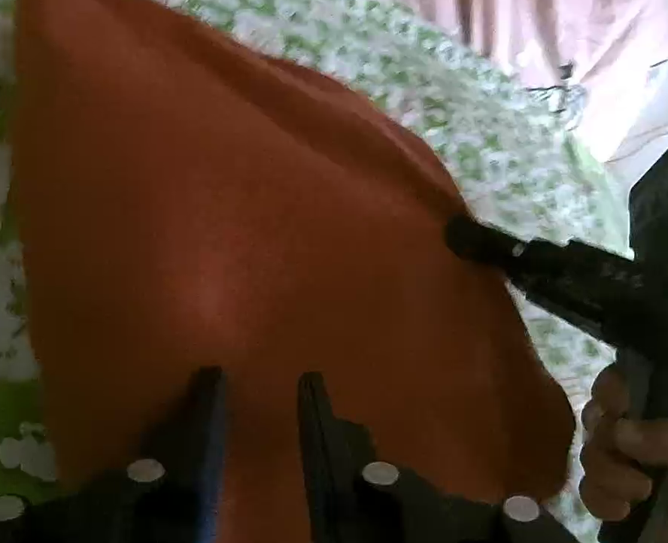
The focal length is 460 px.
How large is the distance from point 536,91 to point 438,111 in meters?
0.397

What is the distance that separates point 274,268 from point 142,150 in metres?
0.065

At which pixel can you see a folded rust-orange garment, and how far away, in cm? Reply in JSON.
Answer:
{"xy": [242, 225], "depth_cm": 16.7}

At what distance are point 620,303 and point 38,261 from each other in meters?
0.242

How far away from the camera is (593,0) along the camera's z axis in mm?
602

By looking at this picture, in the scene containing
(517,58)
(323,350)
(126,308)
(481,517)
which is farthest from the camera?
(517,58)

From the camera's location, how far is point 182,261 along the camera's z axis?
0.471 ft

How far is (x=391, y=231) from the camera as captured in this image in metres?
0.222

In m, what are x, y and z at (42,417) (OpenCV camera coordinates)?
(-0.094, 0.049, 0.125)

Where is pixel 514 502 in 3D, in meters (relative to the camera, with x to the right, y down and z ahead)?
(0.035, 0.042, 0.074)

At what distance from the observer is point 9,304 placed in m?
0.134

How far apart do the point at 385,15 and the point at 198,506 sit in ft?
1.837

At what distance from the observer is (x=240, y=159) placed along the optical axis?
0.588ft

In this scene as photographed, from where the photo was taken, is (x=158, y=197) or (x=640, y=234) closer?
(x=158, y=197)

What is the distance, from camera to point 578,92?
752mm

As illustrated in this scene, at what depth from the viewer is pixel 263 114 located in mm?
207

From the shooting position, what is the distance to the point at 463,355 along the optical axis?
220 mm

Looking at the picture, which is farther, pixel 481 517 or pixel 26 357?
pixel 26 357
